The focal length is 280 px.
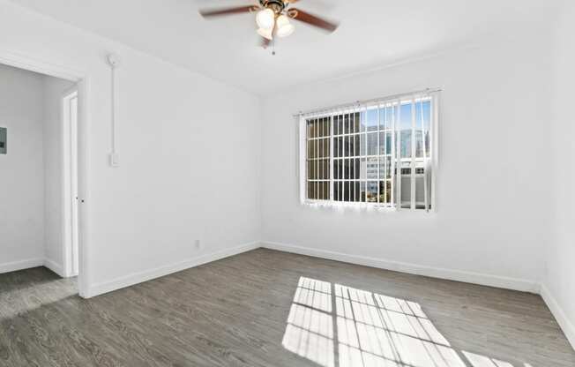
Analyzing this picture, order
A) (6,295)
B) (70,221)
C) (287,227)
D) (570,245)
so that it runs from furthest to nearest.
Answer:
1. (287,227)
2. (70,221)
3. (6,295)
4. (570,245)

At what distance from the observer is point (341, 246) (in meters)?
4.05

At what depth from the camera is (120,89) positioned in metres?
3.06

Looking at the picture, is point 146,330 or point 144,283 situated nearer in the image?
point 146,330

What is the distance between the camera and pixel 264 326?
88.1 inches

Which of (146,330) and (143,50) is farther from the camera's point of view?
(143,50)

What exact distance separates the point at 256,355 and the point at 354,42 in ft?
9.92

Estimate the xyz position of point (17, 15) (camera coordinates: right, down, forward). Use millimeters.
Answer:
(-2267, -1409, 2379)

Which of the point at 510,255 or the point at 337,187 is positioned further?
the point at 337,187

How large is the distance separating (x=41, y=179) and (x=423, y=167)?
16.5 ft

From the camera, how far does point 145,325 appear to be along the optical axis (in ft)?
7.38

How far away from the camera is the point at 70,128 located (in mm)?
3504

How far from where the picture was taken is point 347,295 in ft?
9.42

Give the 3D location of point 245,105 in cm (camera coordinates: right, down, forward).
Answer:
(-69, -128, 466)

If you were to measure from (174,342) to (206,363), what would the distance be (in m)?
0.37

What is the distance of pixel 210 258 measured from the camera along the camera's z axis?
13.2ft

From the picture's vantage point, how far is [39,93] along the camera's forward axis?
3879 millimetres

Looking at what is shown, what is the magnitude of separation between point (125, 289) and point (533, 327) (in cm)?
369

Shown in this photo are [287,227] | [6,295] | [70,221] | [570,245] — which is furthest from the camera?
[287,227]

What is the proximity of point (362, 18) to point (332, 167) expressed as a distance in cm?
203

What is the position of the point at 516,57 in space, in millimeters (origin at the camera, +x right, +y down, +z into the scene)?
(2331, -1280, 2889)

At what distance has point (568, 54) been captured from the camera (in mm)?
2195

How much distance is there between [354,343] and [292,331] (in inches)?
18.3
